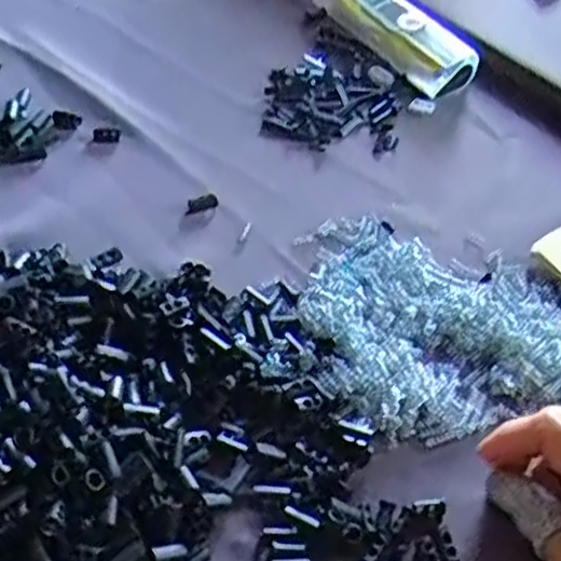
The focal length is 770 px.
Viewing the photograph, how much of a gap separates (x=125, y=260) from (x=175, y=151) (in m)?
0.109

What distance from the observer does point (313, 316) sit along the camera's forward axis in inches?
17.19

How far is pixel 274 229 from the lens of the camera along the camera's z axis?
0.493 m

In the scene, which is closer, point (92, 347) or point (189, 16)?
point (92, 347)

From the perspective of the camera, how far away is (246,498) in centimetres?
36.9

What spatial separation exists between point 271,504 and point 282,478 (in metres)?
0.014

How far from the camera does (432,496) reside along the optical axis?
37.7cm

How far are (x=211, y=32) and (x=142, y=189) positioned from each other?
192 millimetres

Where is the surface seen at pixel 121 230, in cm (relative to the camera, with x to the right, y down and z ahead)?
(-9.8, -3.1, 48.3)

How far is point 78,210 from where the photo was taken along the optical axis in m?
0.491

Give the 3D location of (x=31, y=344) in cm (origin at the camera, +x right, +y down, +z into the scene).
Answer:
(-12.1, 3.1, 38.1)

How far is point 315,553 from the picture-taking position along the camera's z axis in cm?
35.1

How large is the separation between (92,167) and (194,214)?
0.259ft

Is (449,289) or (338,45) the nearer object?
(449,289)

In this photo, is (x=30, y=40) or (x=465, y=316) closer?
(x=465, y=316)

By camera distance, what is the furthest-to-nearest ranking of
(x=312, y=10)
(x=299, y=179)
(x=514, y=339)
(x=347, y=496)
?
(x=312, y=10) → (x=299, y=179) → (x=514, y=339) → (x=347, y=496)

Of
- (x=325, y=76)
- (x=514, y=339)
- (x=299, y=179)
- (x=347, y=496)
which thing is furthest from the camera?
(x=325, y=76)

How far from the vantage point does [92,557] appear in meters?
0.333

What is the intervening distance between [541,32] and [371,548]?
0.887 m

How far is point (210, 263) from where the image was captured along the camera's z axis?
0.468 meters

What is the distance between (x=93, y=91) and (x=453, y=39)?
0.280 m

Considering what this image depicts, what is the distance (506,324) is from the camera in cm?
44.4

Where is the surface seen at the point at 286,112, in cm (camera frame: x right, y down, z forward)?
(0.4, -12.3, 56.8)
